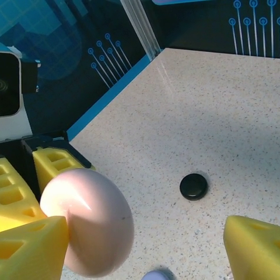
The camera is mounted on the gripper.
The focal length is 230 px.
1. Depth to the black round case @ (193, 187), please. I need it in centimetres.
39 cm
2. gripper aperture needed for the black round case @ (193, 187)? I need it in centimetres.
5 cm
